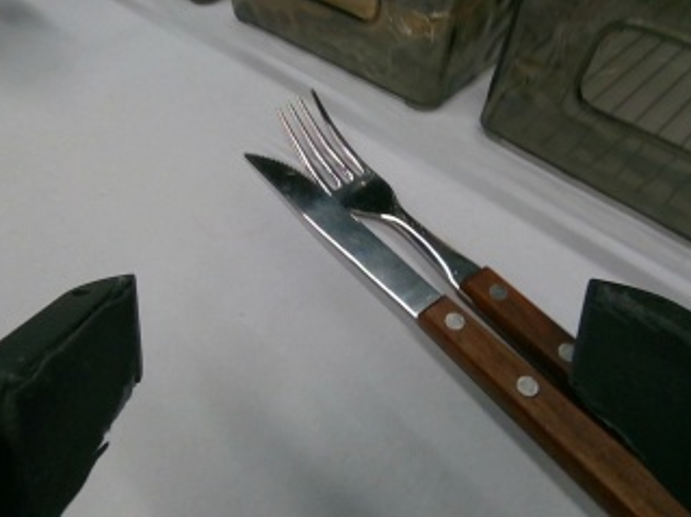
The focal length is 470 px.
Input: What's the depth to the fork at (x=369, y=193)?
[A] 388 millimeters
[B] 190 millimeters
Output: B
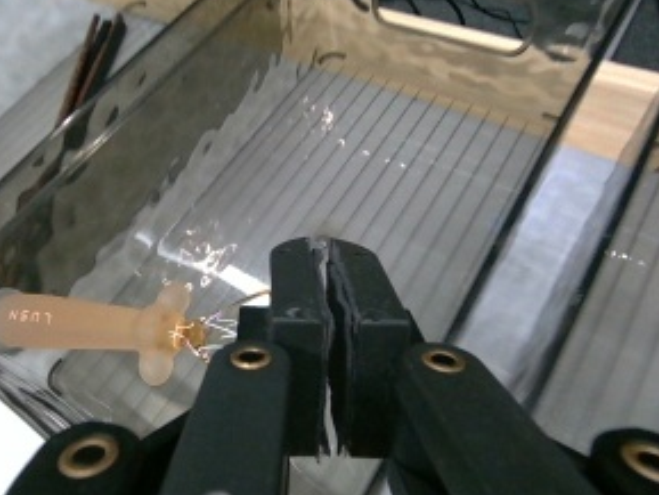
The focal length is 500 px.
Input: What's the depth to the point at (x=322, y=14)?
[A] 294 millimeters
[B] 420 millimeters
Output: A
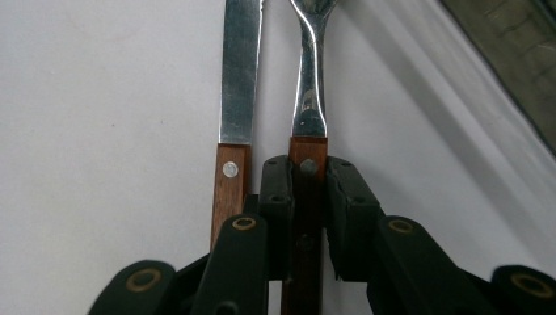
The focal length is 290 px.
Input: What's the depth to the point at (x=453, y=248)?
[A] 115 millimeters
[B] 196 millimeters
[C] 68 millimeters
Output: A
